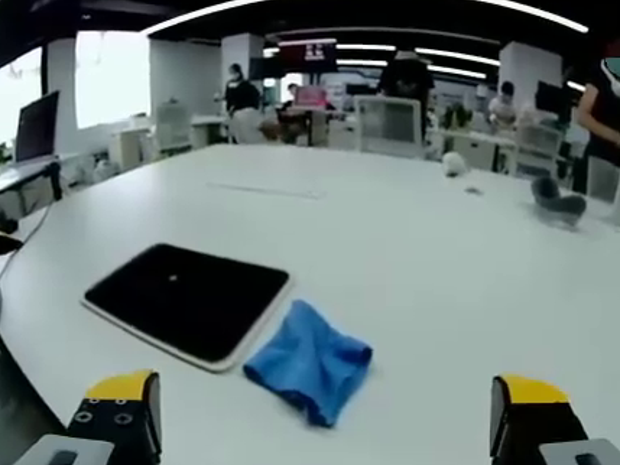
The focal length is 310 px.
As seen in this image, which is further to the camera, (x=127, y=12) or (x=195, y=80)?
(x=195, y=80)

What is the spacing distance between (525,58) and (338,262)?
5260mm

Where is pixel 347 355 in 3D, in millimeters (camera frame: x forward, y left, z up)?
(229, -30, -98)

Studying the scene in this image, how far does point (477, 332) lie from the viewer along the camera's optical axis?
269 mm

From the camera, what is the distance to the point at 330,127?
303.5 centimetres

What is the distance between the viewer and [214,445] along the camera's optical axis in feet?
0.546

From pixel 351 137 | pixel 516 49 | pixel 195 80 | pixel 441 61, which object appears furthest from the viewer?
pixel 195 80

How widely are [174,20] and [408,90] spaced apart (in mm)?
4574

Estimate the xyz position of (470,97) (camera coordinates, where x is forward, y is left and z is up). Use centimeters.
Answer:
(459.5, -287.4, 246.2)

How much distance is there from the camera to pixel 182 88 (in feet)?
17.749

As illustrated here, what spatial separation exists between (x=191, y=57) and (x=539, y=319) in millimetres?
6976

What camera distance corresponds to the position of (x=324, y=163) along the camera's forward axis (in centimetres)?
95.8

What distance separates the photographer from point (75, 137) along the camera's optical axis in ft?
11.968

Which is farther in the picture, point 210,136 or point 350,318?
point 210,136

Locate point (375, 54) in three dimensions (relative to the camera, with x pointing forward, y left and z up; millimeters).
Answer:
(5077, -1234, 3439)

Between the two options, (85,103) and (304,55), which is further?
(85,103)

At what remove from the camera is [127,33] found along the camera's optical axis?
3.951 meters

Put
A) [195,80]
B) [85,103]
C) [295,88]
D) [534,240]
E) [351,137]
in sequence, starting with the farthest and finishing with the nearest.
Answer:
[195,80]
[85,103]
[295,88]
[351,137]
[534,240]

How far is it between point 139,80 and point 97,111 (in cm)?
105.2

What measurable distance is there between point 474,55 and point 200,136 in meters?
5.038

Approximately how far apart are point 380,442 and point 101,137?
18.190 feet

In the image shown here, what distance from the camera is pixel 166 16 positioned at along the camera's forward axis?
3.969m

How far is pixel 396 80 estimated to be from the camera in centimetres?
220.8
